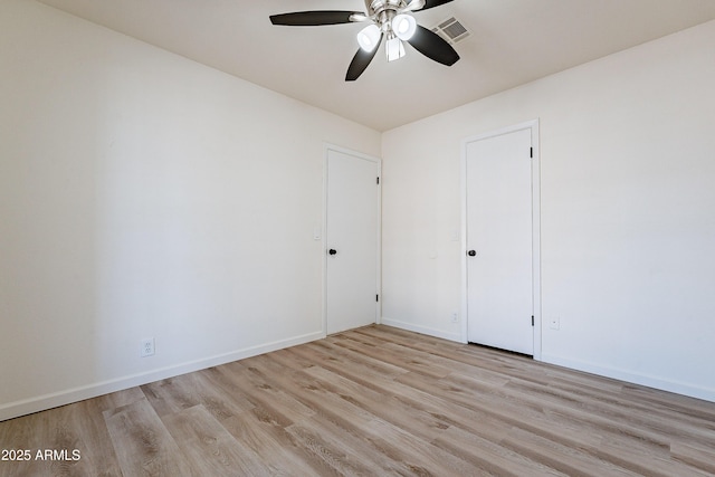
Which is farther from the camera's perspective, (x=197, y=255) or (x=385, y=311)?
(x=385, y=311)

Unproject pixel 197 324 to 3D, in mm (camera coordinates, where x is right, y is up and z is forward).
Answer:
(-1351, -725, 2703)

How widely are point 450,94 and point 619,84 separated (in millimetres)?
1360

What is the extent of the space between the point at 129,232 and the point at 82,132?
2.42 feet

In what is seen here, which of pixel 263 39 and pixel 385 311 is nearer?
pixel 263 39

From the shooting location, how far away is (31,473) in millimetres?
1478

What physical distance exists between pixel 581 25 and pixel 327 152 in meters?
2.46

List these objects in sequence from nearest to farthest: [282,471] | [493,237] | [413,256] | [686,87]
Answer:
[282,471], [686,87], [493,237], [413,256]

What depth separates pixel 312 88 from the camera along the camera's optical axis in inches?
125

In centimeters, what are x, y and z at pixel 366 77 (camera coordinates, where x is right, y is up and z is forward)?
(9, 147, 294)

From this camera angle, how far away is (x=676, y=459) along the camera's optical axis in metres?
1.58

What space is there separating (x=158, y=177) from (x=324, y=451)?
2.28 metres

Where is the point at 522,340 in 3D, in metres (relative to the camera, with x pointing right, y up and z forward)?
(1.57, -0.97, 3.05)

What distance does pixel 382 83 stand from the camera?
3.03 m

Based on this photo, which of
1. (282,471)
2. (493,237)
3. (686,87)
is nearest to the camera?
(282,471)

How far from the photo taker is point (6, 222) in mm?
1942

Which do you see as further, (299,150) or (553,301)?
(299,150)

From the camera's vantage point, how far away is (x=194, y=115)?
2.72 metres

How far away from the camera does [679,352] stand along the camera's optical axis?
229 centimetres

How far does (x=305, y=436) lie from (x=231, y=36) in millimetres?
2749

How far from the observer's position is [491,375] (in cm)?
259

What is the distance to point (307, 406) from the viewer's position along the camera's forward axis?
2.10 m

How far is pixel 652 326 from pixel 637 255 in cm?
54
